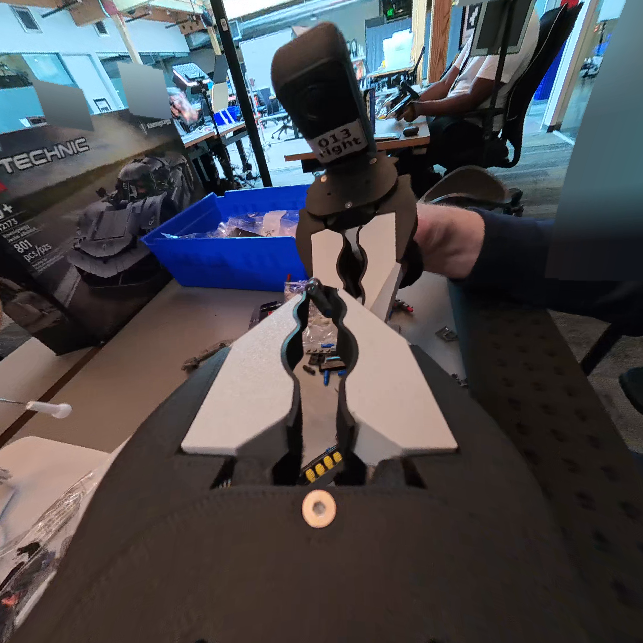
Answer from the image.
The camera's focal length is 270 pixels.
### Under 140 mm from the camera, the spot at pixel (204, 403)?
yes

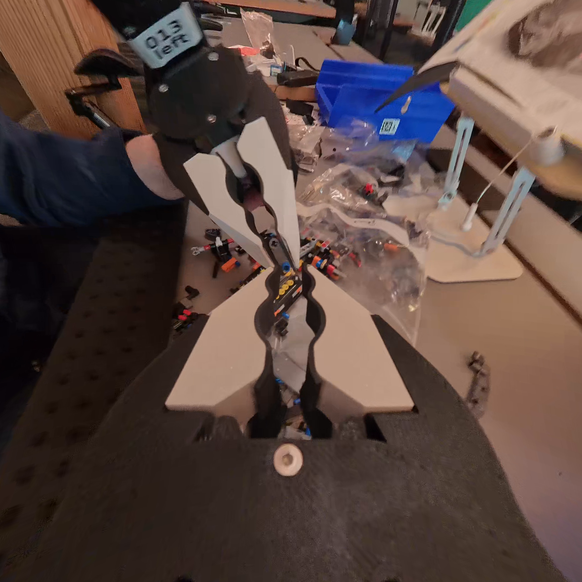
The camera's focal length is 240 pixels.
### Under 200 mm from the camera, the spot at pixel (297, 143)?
no

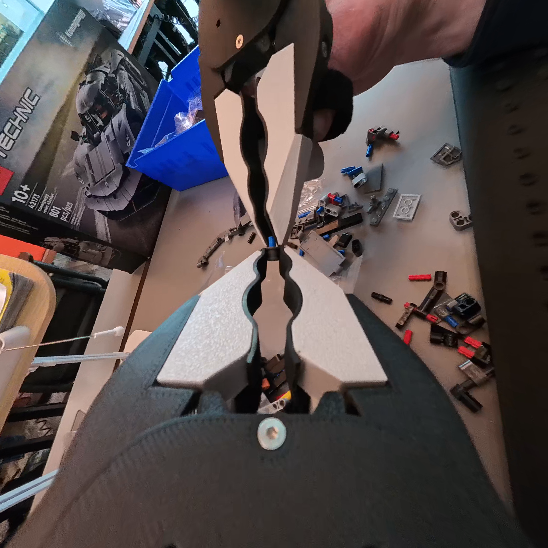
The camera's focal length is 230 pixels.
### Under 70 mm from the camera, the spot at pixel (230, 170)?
no

